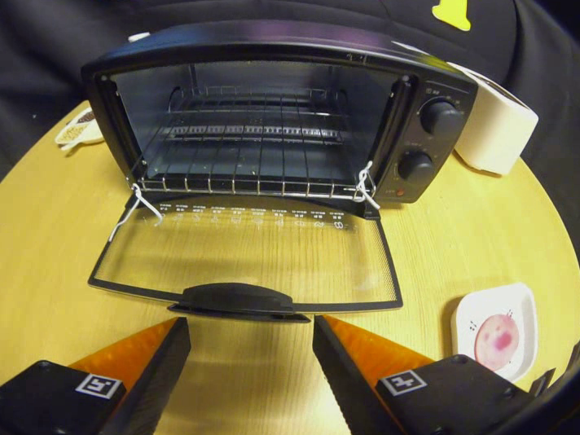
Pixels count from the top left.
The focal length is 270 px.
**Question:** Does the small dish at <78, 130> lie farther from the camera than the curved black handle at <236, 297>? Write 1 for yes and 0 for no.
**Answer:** 1

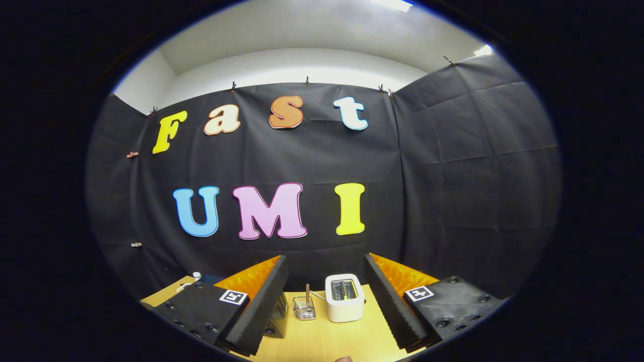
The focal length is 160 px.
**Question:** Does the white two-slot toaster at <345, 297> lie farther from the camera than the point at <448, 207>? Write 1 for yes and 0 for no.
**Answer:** 0

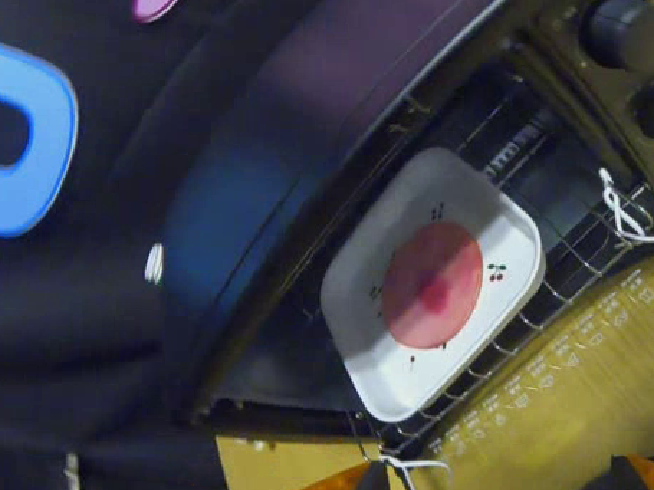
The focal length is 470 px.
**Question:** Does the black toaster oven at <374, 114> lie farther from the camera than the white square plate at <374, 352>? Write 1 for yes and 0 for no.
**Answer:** 0

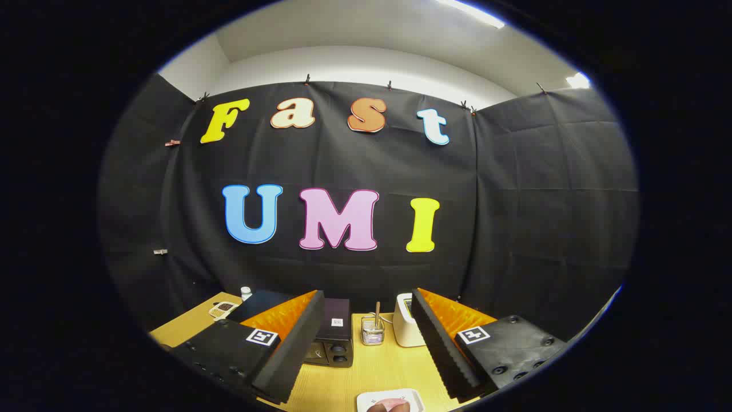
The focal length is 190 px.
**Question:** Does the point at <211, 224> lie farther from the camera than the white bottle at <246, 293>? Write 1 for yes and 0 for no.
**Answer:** 1

